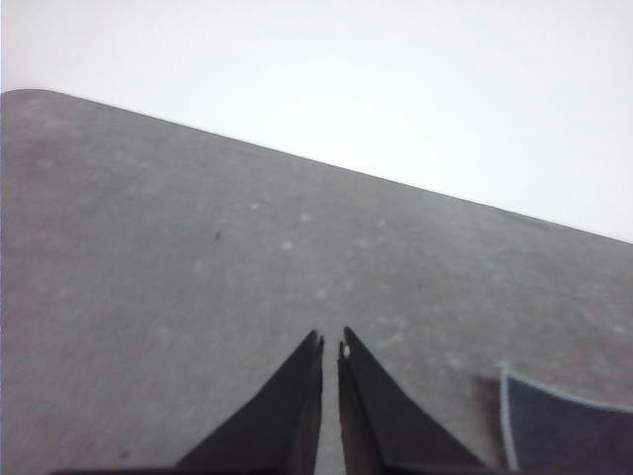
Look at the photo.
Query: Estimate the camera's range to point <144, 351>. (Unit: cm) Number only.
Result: 34.5
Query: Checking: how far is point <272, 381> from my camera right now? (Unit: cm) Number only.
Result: 9.6
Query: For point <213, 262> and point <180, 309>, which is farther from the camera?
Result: point <213, 262>
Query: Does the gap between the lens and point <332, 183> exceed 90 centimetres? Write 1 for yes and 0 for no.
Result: 0
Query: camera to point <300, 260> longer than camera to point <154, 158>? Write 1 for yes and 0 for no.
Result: 0
